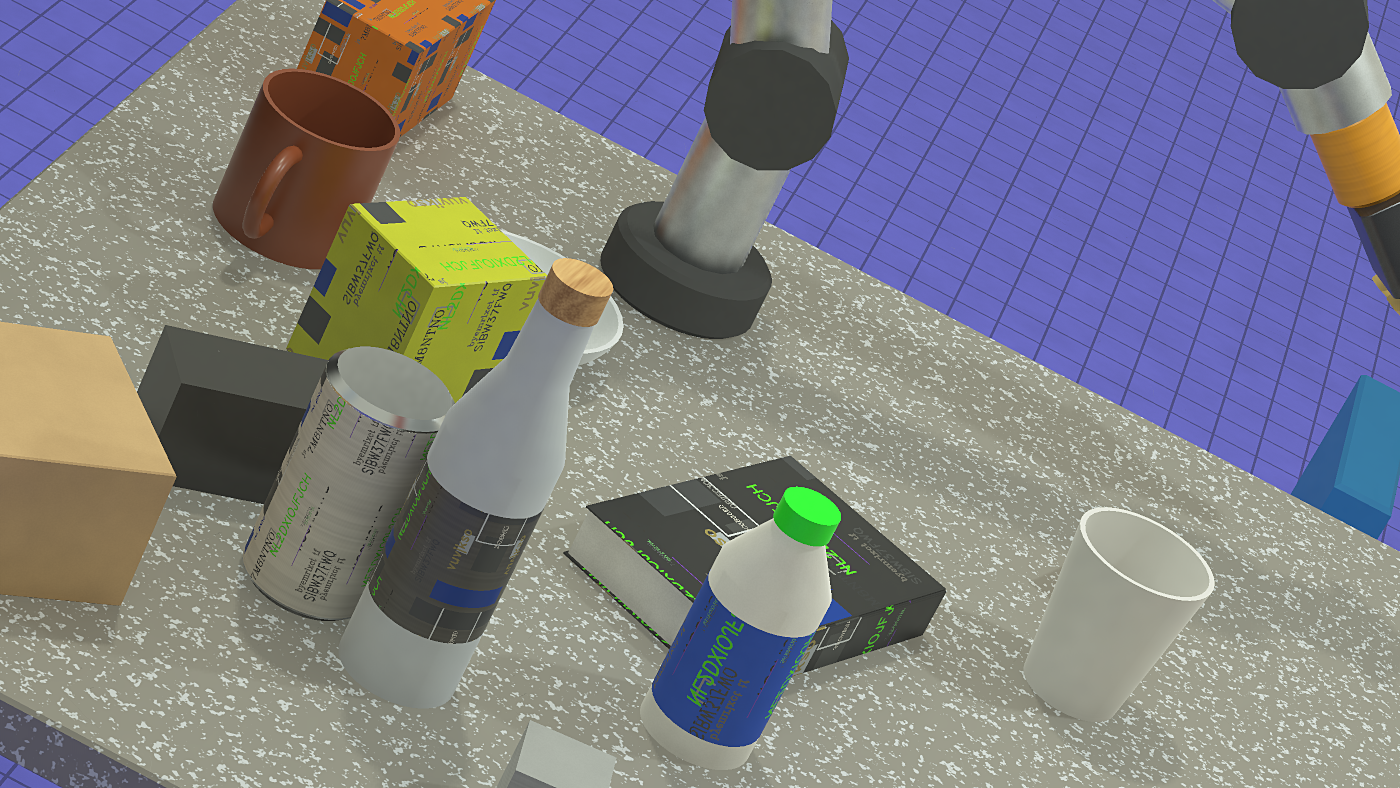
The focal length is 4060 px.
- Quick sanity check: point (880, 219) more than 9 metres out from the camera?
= No.
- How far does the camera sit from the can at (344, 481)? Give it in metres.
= 1.91
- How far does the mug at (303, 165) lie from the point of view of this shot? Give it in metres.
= 2.20
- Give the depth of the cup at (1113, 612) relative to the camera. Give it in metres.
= 2.14
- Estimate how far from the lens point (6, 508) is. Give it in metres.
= 1.83
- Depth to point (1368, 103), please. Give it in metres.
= 2.27
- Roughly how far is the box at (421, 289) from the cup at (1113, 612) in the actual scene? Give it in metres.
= 0.40
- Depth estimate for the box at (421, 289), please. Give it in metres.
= 2.08
